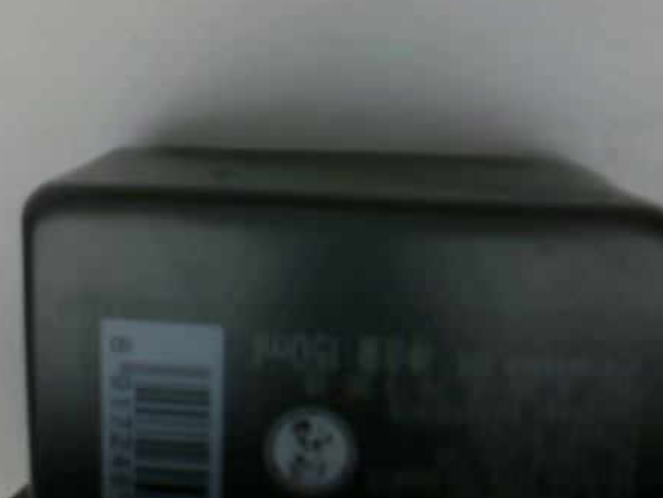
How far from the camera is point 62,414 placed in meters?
0.082

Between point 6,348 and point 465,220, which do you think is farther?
point 6,348

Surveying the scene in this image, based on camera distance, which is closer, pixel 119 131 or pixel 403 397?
pixel 403 397

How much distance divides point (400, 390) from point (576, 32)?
0.050m

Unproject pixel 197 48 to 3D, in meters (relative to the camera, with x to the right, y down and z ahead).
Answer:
(-0.015, -0.023, 0.105)

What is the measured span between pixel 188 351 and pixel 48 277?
14mm

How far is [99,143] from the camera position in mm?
108

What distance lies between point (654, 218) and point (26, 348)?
0.057 metres

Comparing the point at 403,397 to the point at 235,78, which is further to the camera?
the point at 235,78

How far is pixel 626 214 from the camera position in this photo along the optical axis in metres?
0.081

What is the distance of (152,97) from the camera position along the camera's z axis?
0.350 ft

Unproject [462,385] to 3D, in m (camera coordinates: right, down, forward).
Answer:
(0.012, 0.012, 0.081)

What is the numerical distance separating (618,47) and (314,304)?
0.052m

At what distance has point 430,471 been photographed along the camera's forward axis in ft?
0.271

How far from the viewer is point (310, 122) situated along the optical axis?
0.356 feet

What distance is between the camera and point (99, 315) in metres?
0.080

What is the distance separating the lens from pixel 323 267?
79 mm

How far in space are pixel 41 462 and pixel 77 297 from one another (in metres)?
0.016

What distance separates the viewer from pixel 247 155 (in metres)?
0.104

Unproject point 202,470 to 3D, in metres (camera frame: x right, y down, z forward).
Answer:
(-0.012, 0.020, 0.083)
